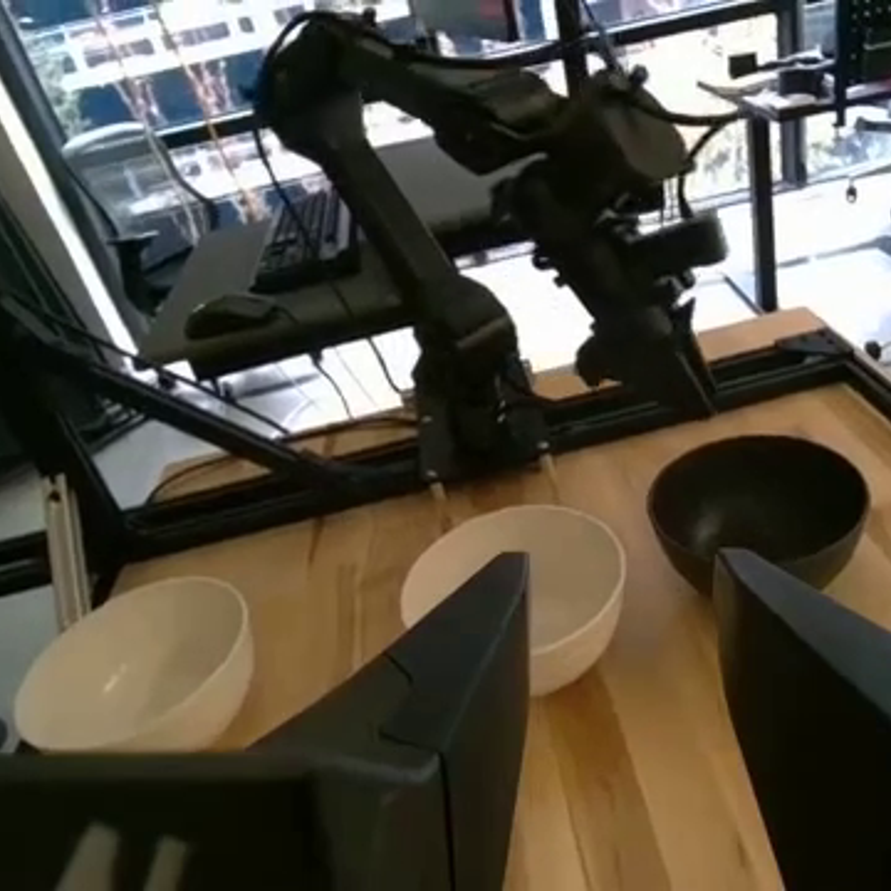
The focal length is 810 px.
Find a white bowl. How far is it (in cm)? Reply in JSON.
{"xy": [134, 681], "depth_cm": 58.1}
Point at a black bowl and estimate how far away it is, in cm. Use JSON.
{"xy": [763, 493], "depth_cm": 62.3}
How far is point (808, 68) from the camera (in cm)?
231.0
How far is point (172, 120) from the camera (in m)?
3.279
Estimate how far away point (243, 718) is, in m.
0.573
